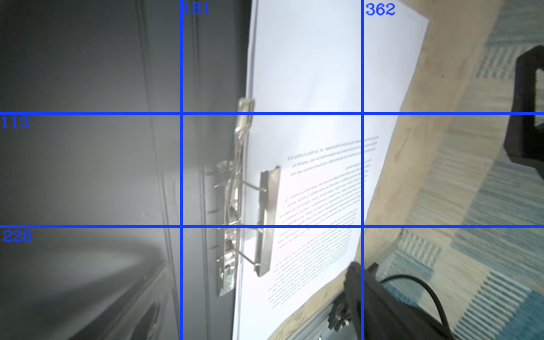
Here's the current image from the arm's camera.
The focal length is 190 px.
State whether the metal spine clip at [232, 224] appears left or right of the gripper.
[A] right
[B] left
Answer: B
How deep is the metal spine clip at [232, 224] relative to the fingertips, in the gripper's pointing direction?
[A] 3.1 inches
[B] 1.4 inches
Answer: B
